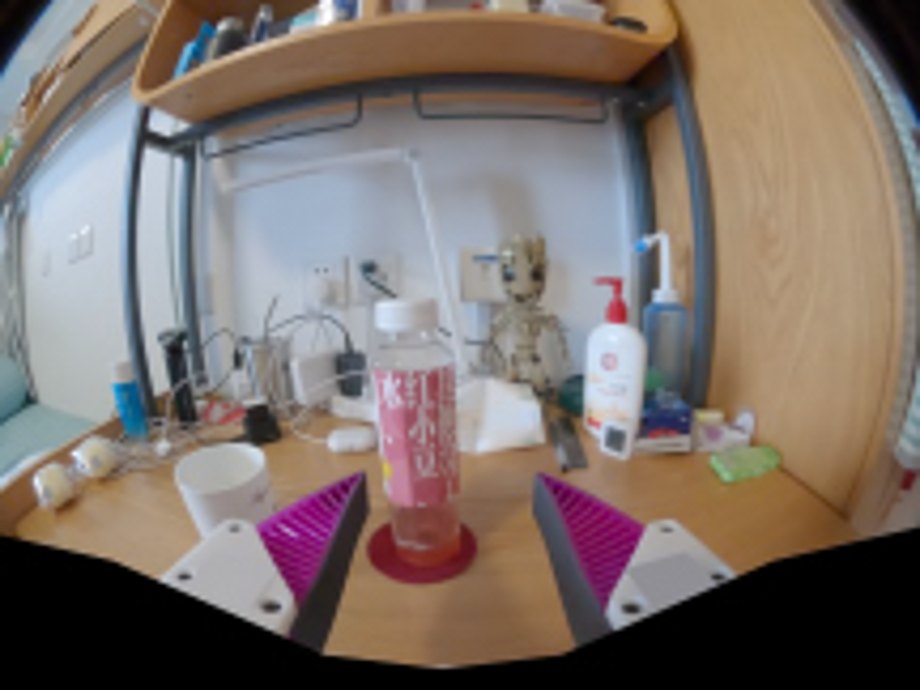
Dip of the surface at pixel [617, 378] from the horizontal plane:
89°
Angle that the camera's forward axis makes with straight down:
78°
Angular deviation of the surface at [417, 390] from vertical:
0°
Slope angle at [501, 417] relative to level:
70°
